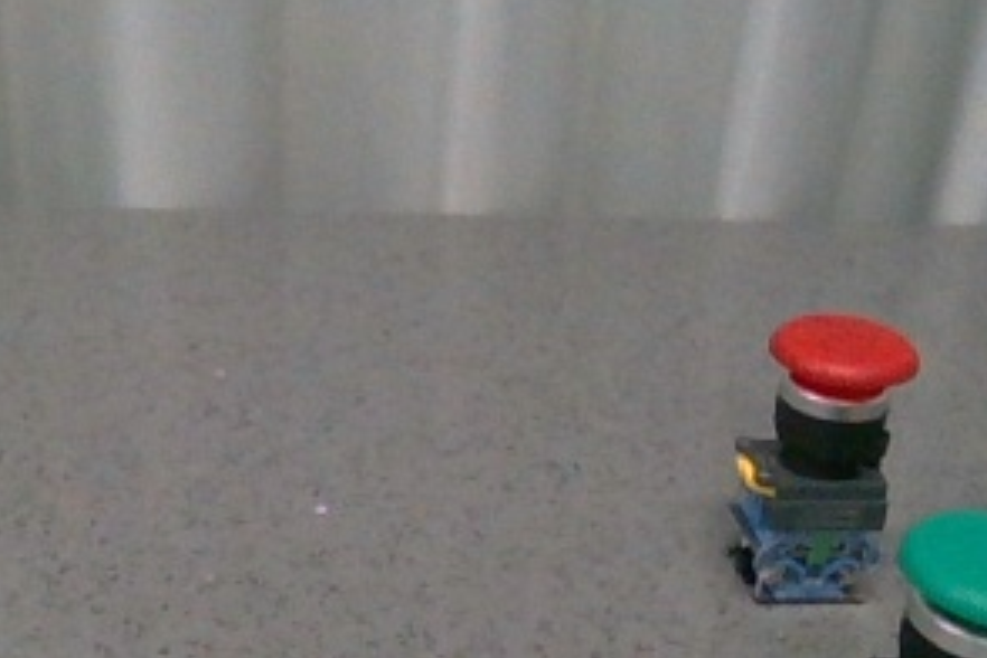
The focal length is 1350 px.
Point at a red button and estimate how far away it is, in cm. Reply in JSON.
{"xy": [844, 357], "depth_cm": 34.7}
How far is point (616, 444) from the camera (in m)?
0.460
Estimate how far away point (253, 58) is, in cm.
64.8
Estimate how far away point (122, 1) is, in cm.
62.3
